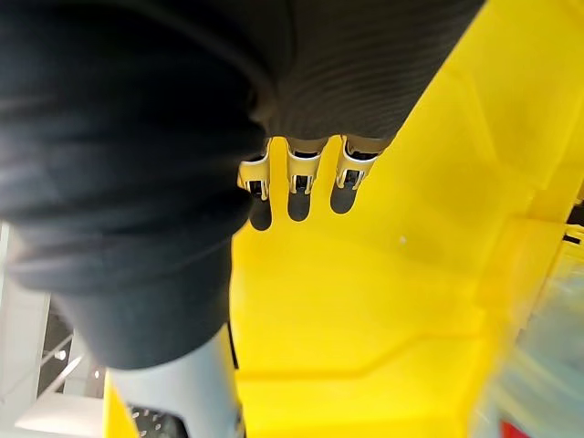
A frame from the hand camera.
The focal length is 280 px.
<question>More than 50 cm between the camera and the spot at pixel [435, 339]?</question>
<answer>No.</answer>
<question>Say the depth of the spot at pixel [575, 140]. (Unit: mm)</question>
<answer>202 mm.</answer>
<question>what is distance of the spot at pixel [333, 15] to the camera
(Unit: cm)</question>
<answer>4.8 cm.</answer>
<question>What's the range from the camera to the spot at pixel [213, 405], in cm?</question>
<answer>7.1 cm.</answer>
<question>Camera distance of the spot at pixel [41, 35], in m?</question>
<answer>0.031 m.</answer>
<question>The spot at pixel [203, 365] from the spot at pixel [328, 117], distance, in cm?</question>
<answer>7.2 cm.</answer>
